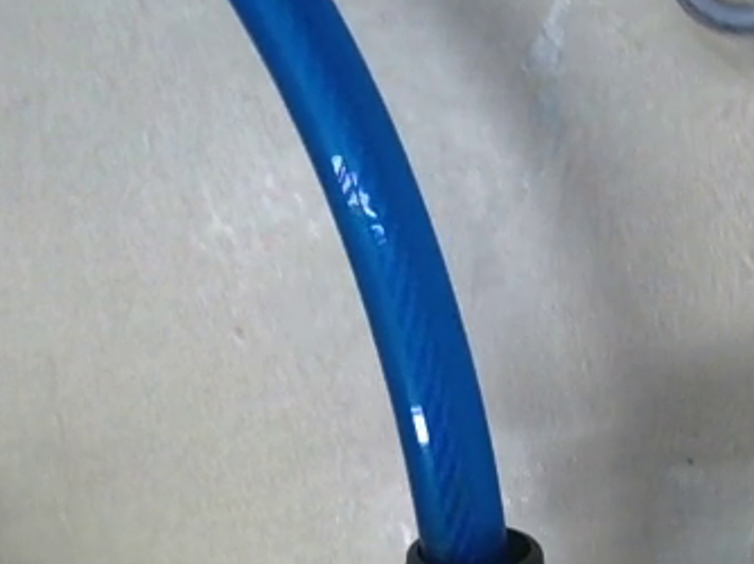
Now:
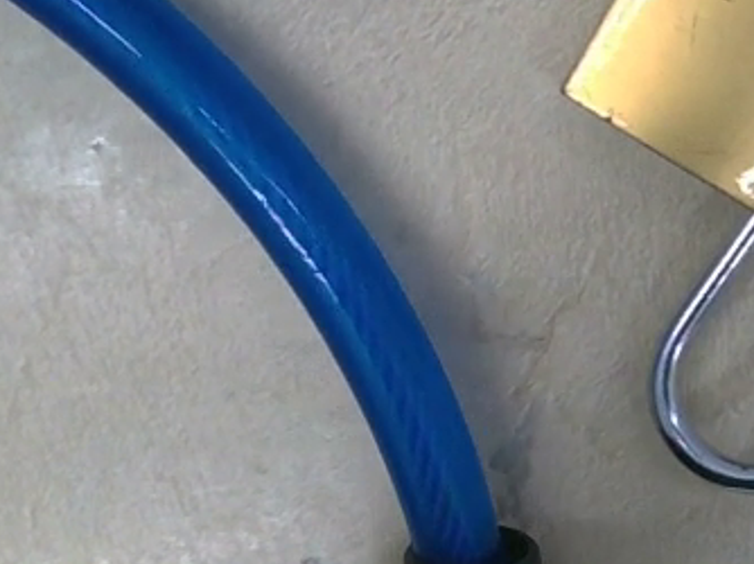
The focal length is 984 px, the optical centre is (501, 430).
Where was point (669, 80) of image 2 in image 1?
out of view
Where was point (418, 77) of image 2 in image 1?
out of view
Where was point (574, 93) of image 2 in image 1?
out of view
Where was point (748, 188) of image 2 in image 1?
out of view
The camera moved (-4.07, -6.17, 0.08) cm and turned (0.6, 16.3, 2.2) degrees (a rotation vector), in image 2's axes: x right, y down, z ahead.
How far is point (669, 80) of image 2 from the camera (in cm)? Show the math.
Same point in image 1: out of view, so can't triangulate
Depth ≈ 12.0 cm
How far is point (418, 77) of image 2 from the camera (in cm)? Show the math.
Same point in image 1: out of view, so can't triangulate
Depth ≈ 13.0 cm
